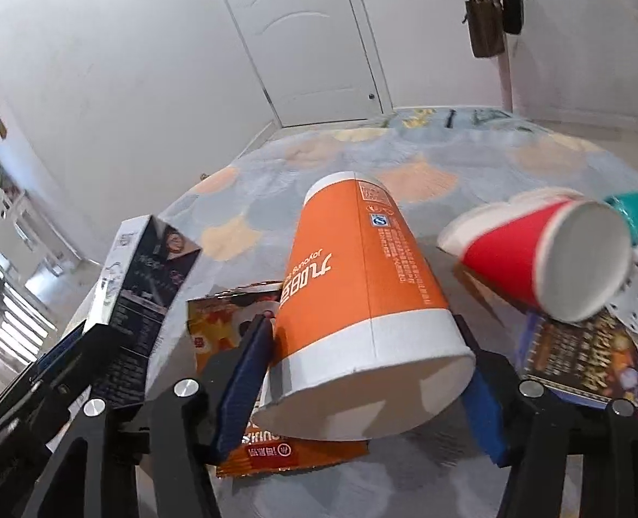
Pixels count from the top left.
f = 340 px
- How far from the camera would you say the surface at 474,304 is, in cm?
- It's about 15.1 cm away.
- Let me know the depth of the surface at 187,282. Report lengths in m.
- Its depth is about 0.237 m.
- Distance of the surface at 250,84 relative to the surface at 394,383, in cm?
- My estimate is 227.7 cm.
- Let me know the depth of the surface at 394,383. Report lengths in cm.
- The surface at 394,383 sits about 7.6 cm away.
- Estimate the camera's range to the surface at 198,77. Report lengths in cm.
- About 164.7 cm from the camera.
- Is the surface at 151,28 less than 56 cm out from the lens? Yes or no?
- No.
